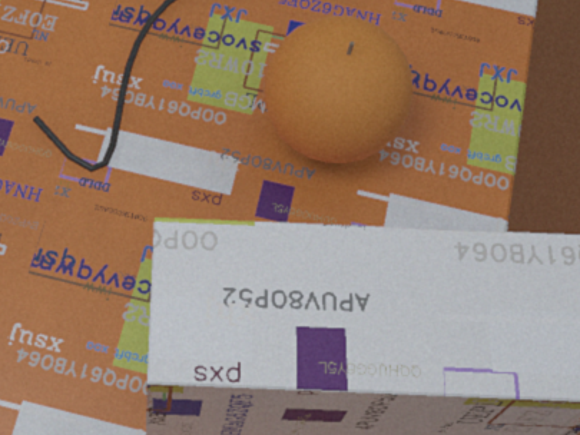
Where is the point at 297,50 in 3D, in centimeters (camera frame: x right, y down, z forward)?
(0.4, -9.1, 63.1)

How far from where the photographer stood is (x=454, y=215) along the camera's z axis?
0.68 metres

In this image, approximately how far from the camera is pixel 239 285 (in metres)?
0.42

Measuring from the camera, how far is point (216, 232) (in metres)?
0.42

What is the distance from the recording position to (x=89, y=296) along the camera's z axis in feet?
2.07

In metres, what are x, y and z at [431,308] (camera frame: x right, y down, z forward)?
(0.050, 0.032, 0.421)

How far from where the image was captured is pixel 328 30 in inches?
24.91

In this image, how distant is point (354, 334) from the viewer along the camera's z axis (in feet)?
1.36

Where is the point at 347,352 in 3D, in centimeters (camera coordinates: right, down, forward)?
(2.0, 4.7, 41.1)

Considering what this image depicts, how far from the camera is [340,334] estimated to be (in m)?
0.41

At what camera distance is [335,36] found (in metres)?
0.63

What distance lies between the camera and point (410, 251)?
1.409ft
